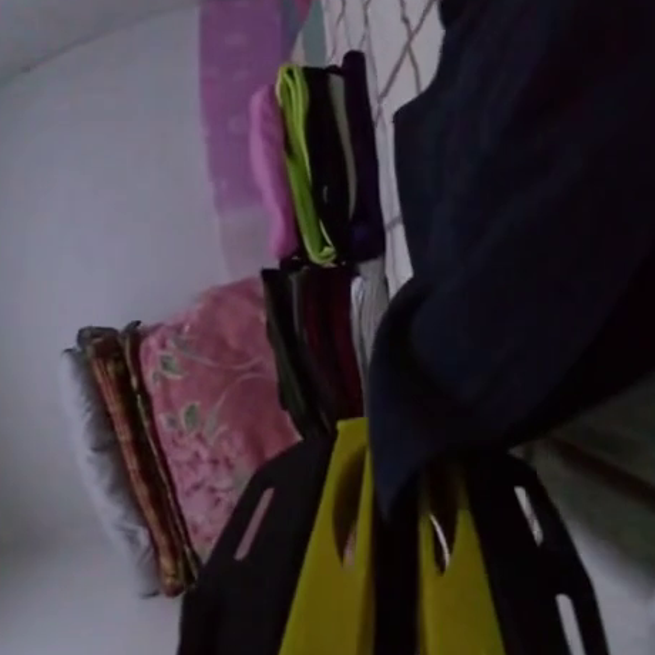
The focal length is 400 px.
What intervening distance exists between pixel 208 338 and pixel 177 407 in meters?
0.25

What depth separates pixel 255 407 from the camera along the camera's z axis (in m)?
1.16

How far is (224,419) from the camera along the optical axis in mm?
1184

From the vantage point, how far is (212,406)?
46.84 inches

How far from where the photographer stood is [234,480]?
1218 mm

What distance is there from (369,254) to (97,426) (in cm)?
117.0

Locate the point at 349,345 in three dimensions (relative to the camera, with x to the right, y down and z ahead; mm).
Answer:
(44, 36, 828)

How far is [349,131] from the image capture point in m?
0.72

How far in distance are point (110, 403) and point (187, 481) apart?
1.287 feet

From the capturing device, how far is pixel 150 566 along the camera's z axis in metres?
1.42

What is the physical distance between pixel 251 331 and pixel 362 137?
2.073 feet

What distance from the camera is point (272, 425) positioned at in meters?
1.16

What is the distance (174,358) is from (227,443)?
312mm

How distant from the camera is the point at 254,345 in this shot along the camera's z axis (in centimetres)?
116.1

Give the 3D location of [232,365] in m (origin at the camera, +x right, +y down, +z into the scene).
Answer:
(-0.277, 0.100, 1.171)

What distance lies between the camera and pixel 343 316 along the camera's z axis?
0.83 meters

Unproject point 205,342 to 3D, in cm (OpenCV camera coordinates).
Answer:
(-36.2, 3.0, 119.6)
